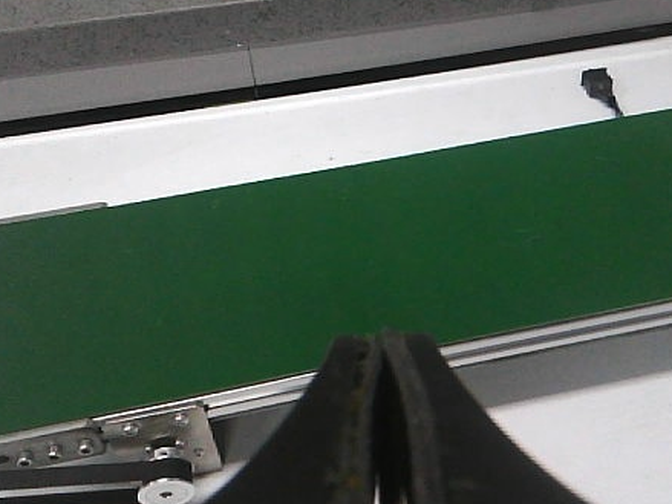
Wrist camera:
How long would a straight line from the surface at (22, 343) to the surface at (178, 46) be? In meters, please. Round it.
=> 0.29 m.
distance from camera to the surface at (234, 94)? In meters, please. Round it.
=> 0.65 m.
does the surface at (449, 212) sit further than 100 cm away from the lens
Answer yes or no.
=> No.
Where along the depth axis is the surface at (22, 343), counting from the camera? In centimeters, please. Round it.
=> 41 cm.
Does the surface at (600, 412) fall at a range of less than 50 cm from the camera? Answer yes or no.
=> Yes.
